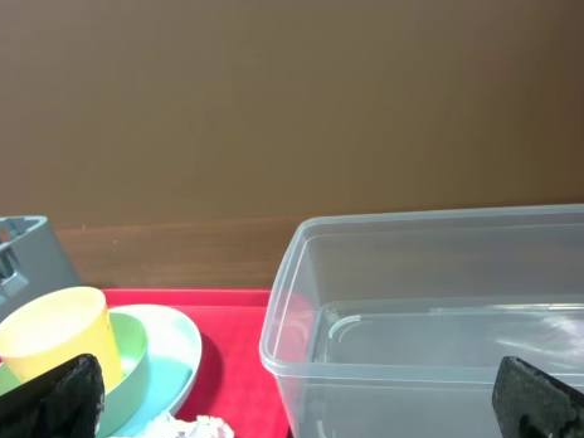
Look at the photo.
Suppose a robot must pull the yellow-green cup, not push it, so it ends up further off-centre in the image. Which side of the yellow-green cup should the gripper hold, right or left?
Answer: left
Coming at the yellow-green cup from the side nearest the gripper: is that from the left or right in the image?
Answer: right
